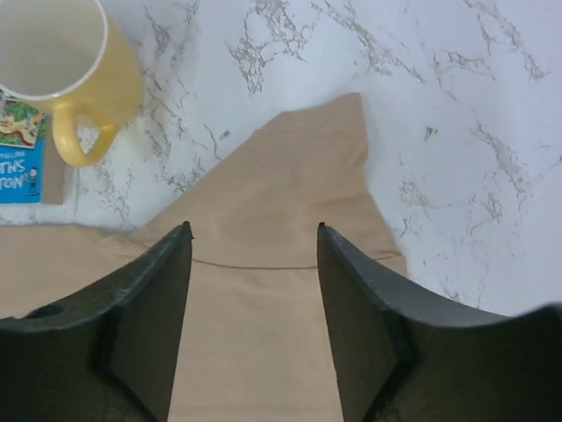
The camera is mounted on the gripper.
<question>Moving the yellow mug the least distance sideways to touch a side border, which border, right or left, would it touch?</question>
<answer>left</answer>
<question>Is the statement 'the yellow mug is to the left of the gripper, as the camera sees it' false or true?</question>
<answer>true</answer>
